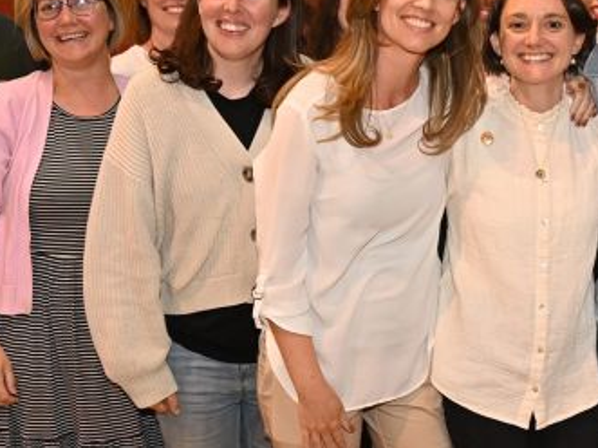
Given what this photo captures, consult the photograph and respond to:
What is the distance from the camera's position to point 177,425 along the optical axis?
9.06 ft

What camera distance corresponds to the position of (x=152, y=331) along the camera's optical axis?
2701 millimetres

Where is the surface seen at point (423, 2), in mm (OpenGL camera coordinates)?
(255, 453, -2460)

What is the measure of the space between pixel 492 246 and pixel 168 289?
758 millimetres

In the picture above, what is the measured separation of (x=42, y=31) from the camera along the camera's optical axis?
2852mm

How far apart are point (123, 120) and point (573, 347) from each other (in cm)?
112

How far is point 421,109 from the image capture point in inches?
101

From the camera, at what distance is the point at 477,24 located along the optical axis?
8.53ft

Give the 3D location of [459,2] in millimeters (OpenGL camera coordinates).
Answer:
(337, 464, -2522)

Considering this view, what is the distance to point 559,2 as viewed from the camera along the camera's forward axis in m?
2.60

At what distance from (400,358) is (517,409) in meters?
0.27

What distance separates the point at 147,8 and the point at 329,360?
149cm

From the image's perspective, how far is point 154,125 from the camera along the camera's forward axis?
2.67 m

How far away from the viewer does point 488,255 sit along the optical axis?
2.55 m

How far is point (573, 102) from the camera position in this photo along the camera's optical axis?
2.63 meters

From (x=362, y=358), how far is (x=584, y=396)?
1.63 feet

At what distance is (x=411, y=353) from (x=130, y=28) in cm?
159

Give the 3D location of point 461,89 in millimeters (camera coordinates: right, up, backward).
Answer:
(351, 291, -2590)
